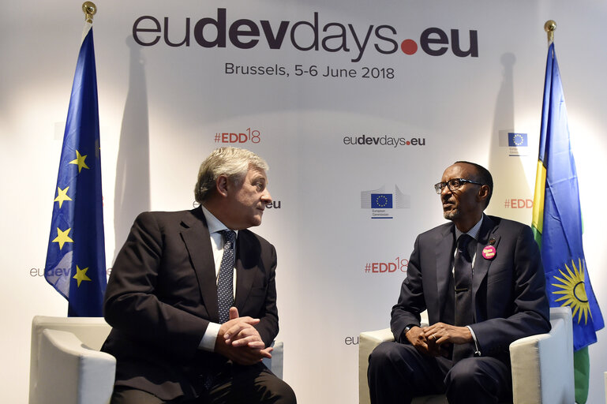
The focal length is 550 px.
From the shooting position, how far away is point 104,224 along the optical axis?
388cm

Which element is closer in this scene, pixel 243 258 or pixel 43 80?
pixel 243 258

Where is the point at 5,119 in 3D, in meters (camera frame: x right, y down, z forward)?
(-2.10, -0.58, 3.87)

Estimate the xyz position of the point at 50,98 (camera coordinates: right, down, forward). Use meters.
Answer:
(-1.81, -0.74, 3.92)

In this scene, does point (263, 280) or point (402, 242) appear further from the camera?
point (402, 242)

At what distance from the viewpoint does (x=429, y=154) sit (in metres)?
4.23

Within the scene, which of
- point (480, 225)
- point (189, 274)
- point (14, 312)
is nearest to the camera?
point (189, 274)

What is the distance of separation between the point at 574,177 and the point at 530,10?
150 cm

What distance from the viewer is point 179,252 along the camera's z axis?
2.29m

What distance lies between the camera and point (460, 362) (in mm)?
2461

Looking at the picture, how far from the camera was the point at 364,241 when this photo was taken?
411cm

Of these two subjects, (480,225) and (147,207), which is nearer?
(480,225)

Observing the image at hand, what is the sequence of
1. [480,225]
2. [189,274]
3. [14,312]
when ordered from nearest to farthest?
[189,274] < [480,225] < [14,312]

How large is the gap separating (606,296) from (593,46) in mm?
2025

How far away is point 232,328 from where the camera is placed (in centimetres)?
211

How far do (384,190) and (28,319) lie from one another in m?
2.68

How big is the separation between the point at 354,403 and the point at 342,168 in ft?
5.65

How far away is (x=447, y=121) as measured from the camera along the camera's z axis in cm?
428

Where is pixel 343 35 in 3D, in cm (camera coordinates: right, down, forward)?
(31, -128, 424)

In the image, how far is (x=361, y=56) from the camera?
4230 mm

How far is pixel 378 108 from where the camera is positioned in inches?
166

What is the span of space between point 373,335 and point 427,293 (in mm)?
363

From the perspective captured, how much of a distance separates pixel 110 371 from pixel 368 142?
2670mm
